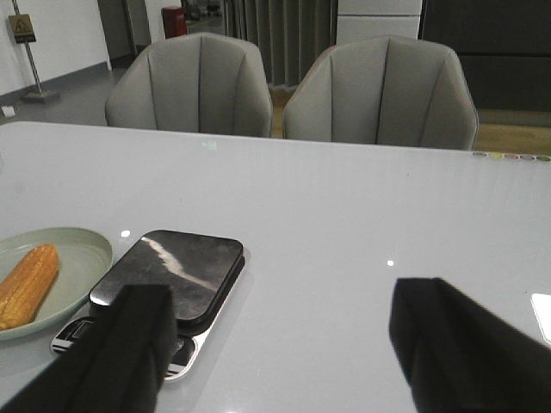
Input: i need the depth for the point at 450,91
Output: It's roughly 1023 millimetres from the lens.
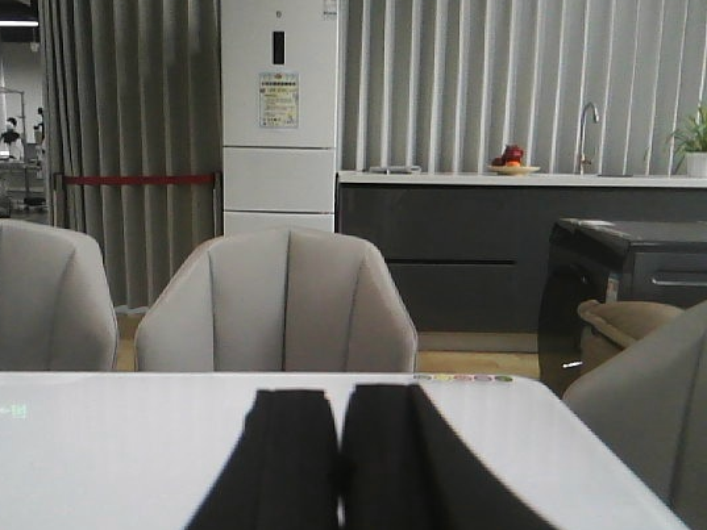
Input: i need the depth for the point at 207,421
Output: It's roughly 743 millimetres from the lens.
